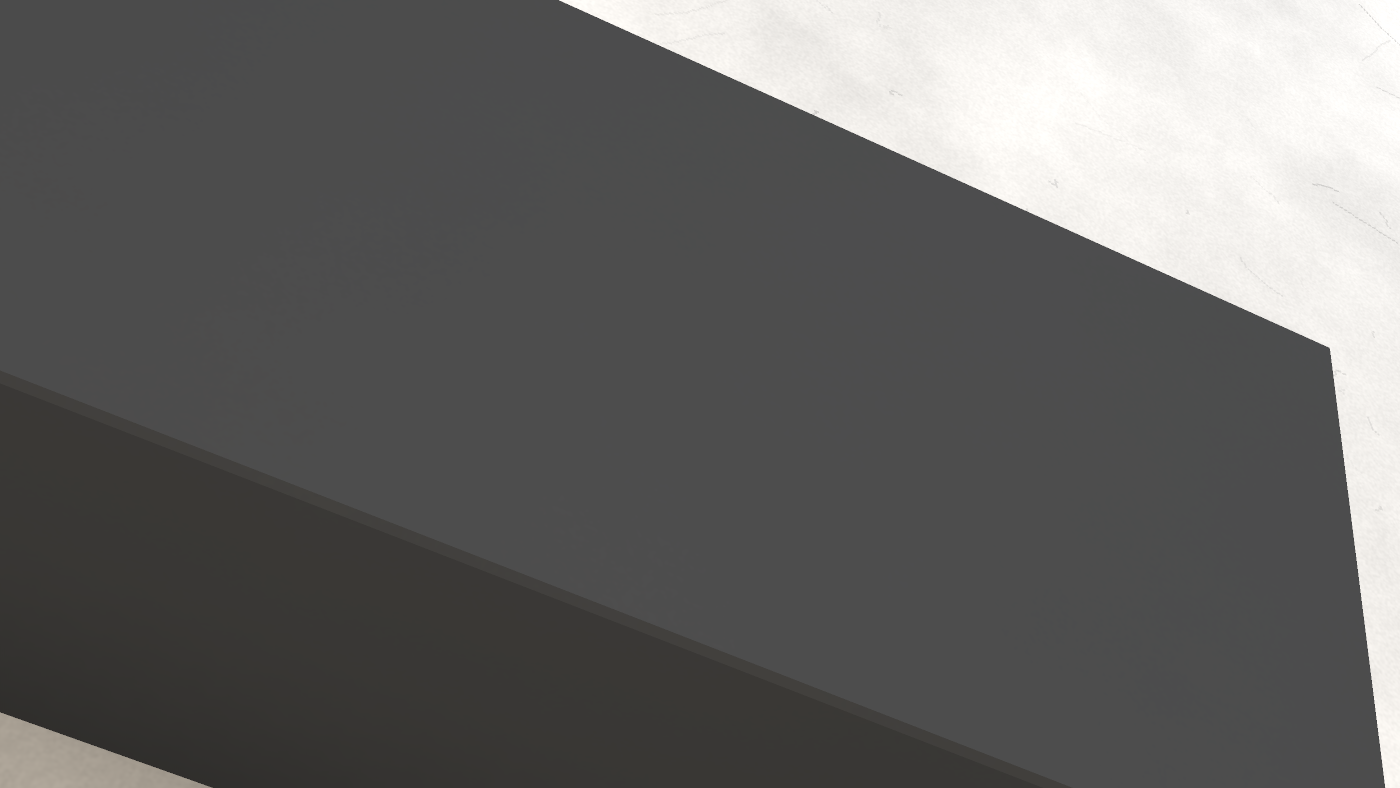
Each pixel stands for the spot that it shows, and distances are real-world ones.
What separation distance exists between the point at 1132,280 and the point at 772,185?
55mm

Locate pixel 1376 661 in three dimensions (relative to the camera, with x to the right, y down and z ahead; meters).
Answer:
(0.121, 0.048, 0.308)

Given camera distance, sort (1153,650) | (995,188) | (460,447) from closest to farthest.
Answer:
(460,447), (1153,650), (995,188)

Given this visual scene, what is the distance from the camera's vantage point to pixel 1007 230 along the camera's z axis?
237 millimetres

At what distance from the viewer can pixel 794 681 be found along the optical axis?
0.575 ft

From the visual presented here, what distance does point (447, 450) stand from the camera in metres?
0.176

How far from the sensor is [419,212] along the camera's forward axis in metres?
0.195

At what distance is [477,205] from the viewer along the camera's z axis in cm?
19.9

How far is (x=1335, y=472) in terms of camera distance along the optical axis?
232mm

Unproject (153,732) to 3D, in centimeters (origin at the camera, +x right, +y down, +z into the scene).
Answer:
(-6.4, 4.0, 20.3)

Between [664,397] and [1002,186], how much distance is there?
17.9 centimetres

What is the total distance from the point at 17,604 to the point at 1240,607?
141mm

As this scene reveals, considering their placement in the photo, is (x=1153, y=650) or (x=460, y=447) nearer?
(x=460, y=447)

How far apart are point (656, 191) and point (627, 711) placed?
6.6 centimetres

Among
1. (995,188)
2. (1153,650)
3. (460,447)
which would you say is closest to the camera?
(460,447)

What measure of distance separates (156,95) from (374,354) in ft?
0.132

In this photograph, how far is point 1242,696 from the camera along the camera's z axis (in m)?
0.199

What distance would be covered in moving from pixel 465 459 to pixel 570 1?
0.589ft

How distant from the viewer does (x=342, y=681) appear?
18.8 centimetres

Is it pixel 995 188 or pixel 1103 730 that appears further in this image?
pixel 995 188

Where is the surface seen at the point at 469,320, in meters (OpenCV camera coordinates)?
(-0.025, -0.008, 0.188)

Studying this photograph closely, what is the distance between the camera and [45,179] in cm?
17.7
